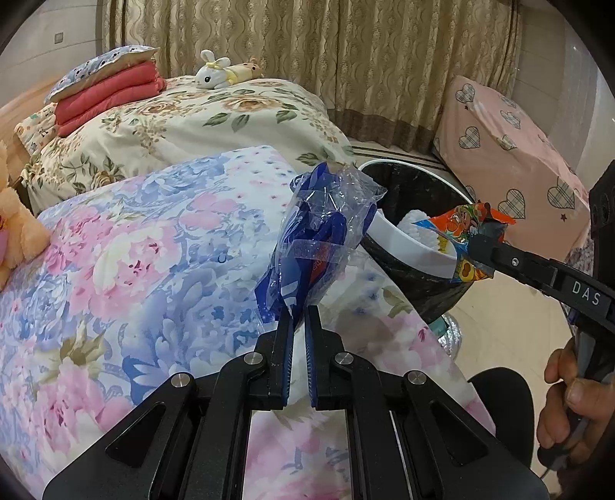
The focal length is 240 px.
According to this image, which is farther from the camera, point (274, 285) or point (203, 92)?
point (203, 92)

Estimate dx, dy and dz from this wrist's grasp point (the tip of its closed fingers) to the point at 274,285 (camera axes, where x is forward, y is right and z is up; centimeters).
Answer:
(-1.9, -1.0, 1.9)

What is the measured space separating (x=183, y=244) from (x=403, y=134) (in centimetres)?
199.5

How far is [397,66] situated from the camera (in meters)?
1.242

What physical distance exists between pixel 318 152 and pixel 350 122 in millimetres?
1300

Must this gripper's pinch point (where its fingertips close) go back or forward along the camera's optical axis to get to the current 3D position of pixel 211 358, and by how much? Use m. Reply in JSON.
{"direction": "forward", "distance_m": 0.025}

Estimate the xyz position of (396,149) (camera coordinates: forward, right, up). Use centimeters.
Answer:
(173.1, 84.3, 86.9)

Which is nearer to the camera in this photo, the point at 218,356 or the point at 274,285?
the point at 274,285

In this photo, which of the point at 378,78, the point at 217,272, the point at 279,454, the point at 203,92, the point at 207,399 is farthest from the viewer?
the point at 378,78

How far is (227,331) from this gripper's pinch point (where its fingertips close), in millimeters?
73

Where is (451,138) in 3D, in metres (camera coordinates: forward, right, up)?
(1.382, 1.195, 0.876)

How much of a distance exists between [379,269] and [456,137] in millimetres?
1811

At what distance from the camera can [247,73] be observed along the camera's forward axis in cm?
87.1

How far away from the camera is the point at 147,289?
0.191 metres

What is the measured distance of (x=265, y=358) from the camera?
0.259 ft

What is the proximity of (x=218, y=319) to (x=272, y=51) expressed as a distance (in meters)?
1.772

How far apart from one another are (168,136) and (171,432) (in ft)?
2.498

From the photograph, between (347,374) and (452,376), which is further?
(452,376)

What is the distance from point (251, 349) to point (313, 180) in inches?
4.93

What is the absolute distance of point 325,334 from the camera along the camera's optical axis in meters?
0.093

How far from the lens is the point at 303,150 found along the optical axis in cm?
63.2

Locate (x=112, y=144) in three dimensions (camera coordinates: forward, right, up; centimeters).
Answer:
(56.3, -62.6, 36.7)

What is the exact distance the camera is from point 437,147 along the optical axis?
1.575 metres

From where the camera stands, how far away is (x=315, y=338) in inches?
3.53

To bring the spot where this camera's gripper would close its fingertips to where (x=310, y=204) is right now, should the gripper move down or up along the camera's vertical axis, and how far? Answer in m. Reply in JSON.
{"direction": "up", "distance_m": 0.060}

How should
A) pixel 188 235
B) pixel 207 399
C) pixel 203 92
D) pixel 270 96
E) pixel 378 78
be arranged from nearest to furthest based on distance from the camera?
pixel 207 399
pixel 188 235
pixel 270 96
pixel 203 92
pixel 378 78

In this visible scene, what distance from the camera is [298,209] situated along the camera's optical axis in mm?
122
